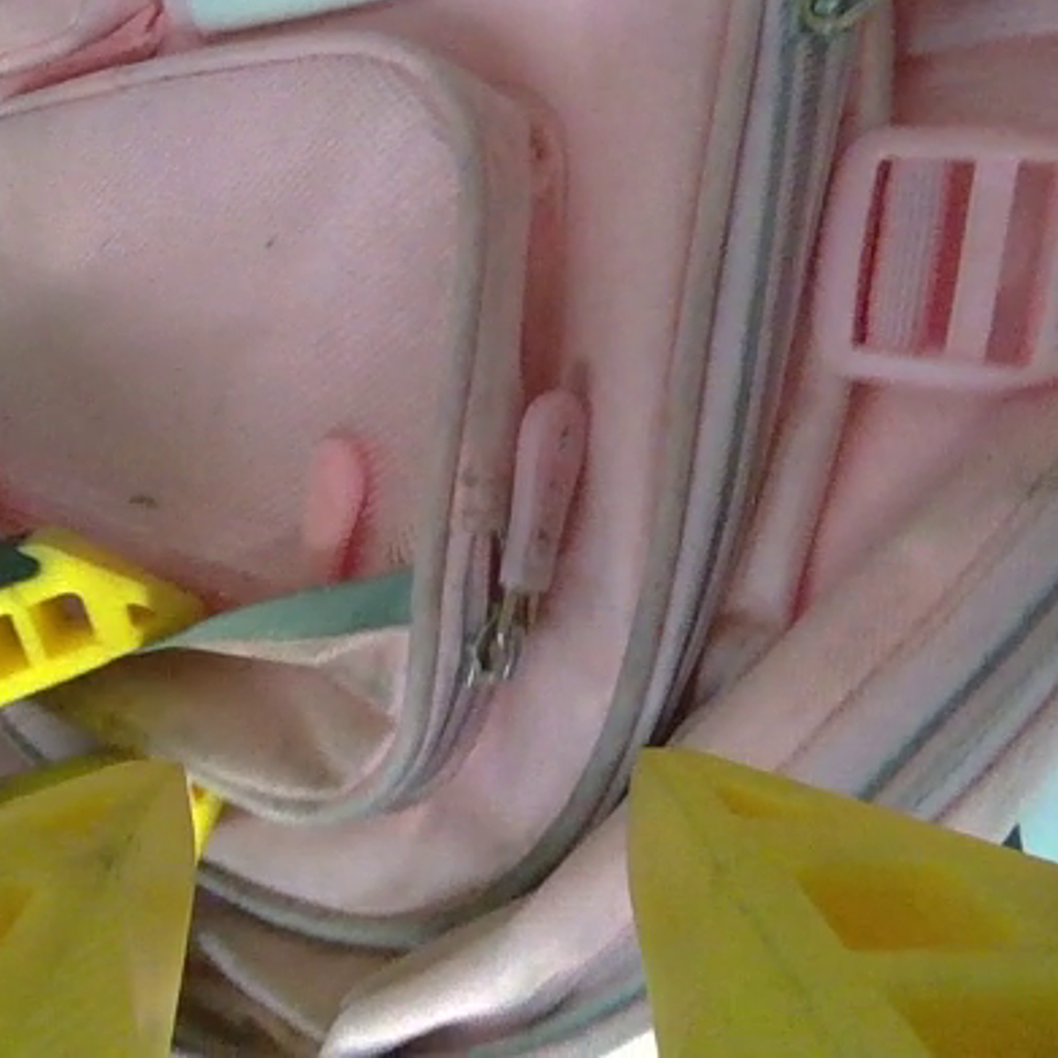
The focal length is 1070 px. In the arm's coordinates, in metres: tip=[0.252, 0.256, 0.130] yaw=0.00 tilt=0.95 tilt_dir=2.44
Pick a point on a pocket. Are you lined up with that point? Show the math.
Pocket: at (196, 328)
Going straight down, the gripper lands at: (786, 706)
Offset right in the image: about -0.112 m
Offset up in the image: about 0.064 m
Image right, in the arm's axes = (cos(yaw), sin(yaw)) = (cos(0.00), sin(0.00)) = (1.000, 0.000)
Image up, in the arm's axes = (-sin(yaw), cos(yaw)) = (0.000, 1.000)
Move = offset right * image right + offset up * image up = -0.112 * (1.000, 0.000) + 0.064 * (0.000, 1.000) = (-0.112, 0.064) m
New position = tip + move = (0.252, 0.256) + (-0.112, 0.064) = (0.140, 0.320) m
Length of the move = sqrt((-0.112)^2 + 0.064^2) = 0.129 m
Lined up (within 0.02 m)? 0.129 >= 0.02, so no
